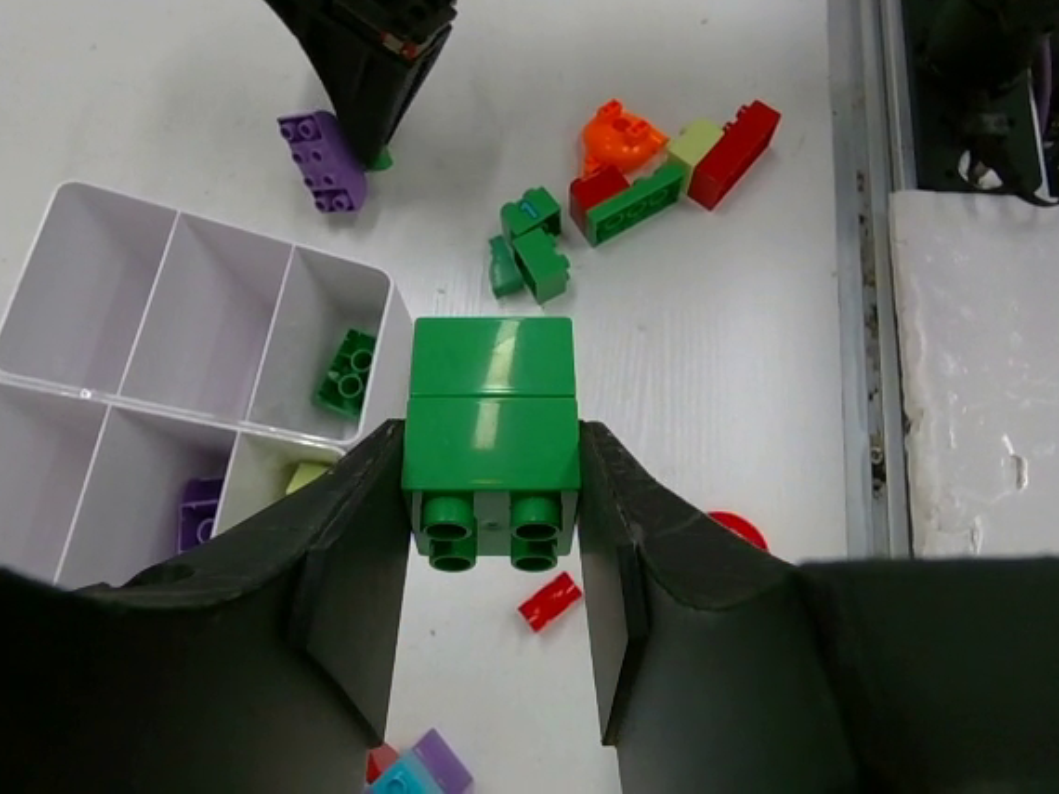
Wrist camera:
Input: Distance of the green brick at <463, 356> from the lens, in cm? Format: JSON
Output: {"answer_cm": 14.1}
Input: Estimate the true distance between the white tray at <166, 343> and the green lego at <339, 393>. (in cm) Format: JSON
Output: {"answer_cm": 9.7}
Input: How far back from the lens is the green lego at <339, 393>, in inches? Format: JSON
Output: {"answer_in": 16.2}
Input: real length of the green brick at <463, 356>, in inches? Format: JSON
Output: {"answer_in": 1.2}
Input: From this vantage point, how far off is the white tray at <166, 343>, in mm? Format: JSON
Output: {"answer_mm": 347}
